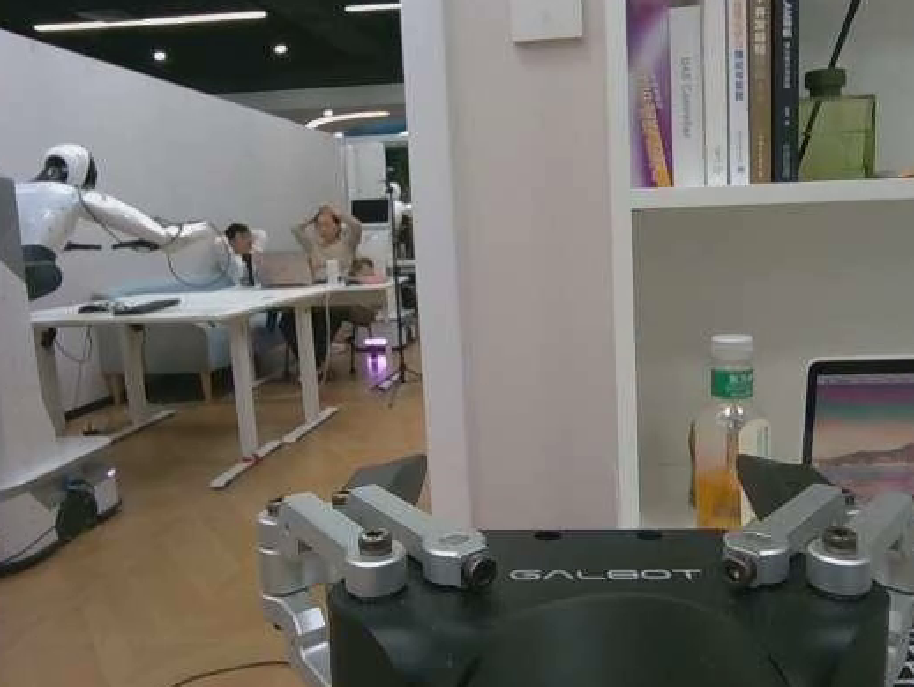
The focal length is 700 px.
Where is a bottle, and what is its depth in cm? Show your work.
Location: (731, 428)
Edge pixels: (694, 431), (768, 431)
Apparent size = 768 − 694 = 74 px
True size ≈ 7.0 cm
Depth = focal length × true size ÷ apparent size = 700 × 7.0 ÷ 74 = 66.2 cm
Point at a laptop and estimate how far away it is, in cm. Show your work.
Location: (276, 269)
Edge pixels: (255, 270), (310, 268)
Apparent size = √((310 − 255)² + (270 − 268)²) = 55 px
True size ≈ 34.3 cm
Depth = focal length × true size ÷ apparent size = 700 × 34.3 ÷ 55 = 436.5 cm
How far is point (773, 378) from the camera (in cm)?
87.4
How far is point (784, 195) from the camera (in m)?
0.610
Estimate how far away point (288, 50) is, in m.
6.037
